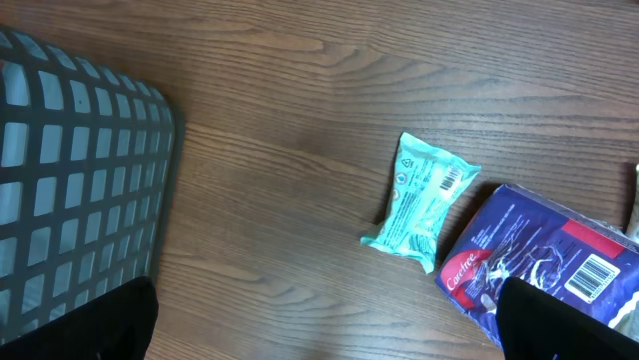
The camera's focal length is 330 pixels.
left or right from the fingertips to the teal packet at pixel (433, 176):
right
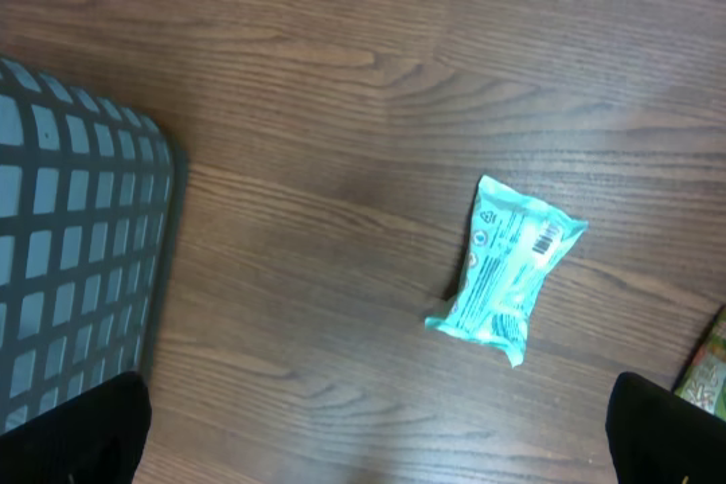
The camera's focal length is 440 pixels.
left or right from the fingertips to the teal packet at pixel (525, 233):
right
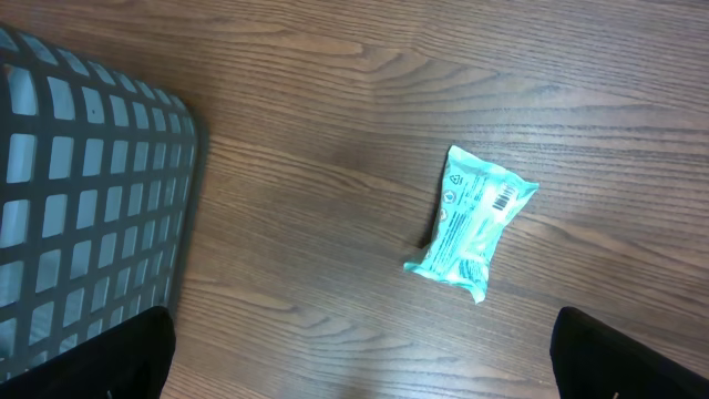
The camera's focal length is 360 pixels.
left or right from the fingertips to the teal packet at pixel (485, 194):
right
